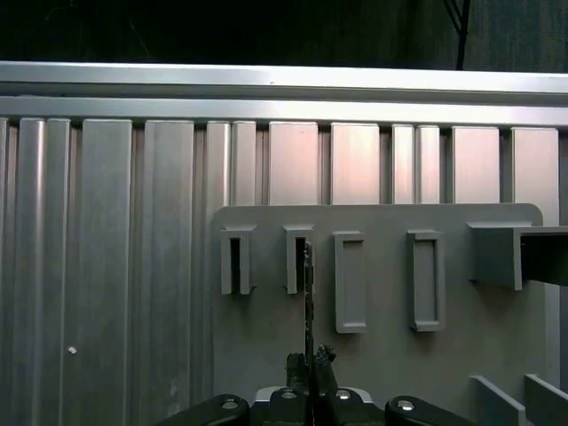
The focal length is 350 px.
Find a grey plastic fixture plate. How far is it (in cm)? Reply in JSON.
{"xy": [490, 337], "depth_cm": 21.7}
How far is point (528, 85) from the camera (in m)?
0.227
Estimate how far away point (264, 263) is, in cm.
21.5
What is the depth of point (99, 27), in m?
1.061
